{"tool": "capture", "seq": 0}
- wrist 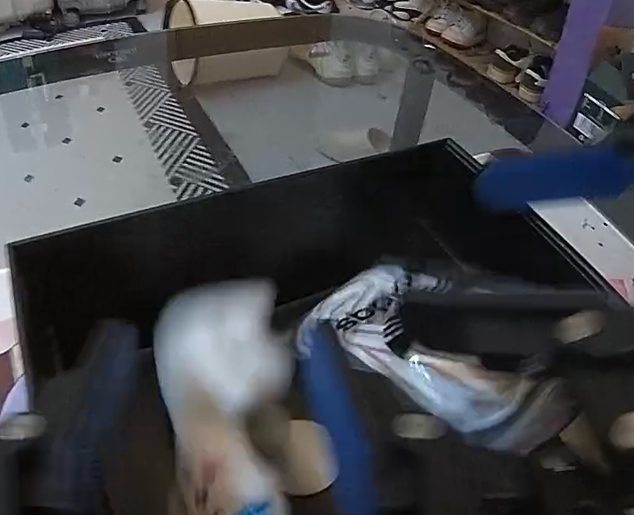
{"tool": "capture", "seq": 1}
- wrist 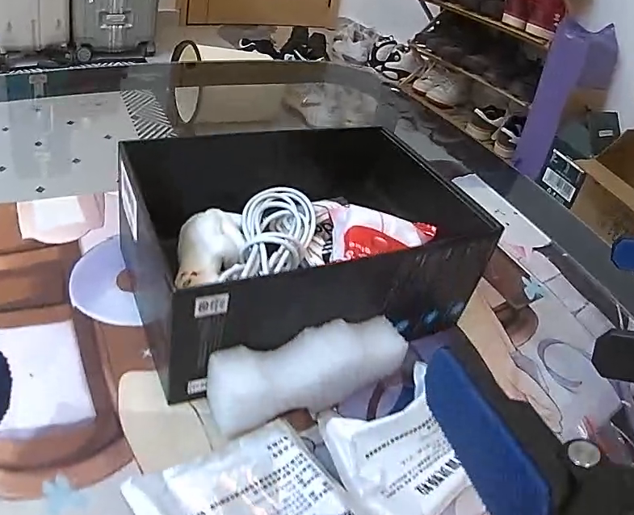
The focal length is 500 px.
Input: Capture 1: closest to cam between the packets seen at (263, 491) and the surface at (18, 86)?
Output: packets seen at (263, 491)
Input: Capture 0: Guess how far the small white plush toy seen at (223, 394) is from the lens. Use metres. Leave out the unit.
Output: 0.152
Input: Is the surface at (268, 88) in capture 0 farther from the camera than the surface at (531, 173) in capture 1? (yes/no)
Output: No.
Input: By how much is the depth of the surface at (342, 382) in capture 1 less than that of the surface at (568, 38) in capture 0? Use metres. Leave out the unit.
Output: 0.976
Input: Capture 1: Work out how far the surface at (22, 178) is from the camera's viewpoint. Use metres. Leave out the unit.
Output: 0.325
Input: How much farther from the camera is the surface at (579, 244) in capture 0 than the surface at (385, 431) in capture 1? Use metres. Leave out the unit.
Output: 0.085
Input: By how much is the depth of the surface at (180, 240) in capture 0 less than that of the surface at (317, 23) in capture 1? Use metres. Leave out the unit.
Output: 2.453
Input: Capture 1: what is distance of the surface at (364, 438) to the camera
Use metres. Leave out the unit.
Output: 0.205
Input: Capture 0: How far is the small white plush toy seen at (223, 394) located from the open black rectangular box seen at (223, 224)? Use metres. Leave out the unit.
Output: 0.057
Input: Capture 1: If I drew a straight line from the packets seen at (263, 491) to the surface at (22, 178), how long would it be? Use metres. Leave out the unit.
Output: 0.290
